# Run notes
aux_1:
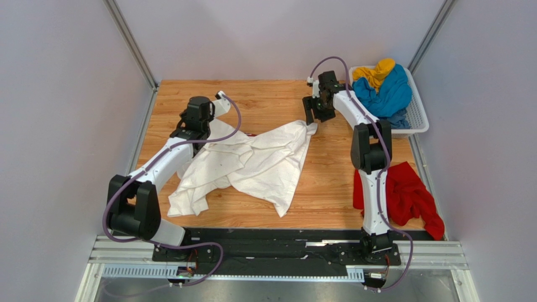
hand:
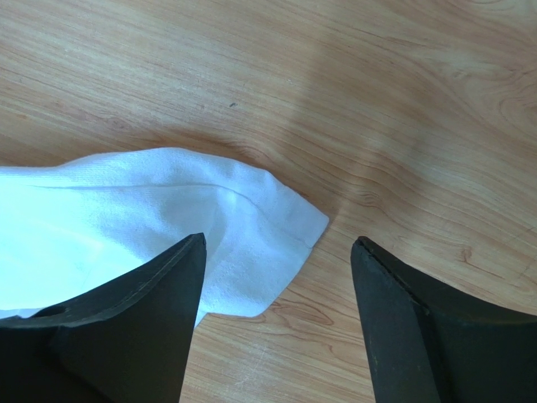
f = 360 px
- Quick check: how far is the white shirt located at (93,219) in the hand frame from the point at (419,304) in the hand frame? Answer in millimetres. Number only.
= 154
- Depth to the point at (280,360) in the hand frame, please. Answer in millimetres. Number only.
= 214
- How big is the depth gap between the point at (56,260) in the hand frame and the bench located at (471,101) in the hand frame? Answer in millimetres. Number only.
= 50
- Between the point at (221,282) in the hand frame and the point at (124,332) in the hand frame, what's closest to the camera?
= point at (124,332) in the hand frame
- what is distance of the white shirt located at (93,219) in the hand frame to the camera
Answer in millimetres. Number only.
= 176
